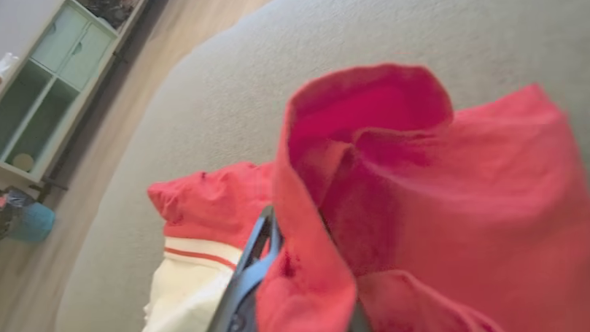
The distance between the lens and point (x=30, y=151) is 212.5 cm.
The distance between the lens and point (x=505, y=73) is 18.9 cm.
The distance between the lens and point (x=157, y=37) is 223.3 cm.
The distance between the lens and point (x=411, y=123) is 14.6 cm.
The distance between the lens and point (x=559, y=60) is 17.4 cm.
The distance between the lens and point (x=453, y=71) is 20.9 cm.
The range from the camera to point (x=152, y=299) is 25.4 cm.
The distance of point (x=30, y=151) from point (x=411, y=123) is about 257.1 cm.
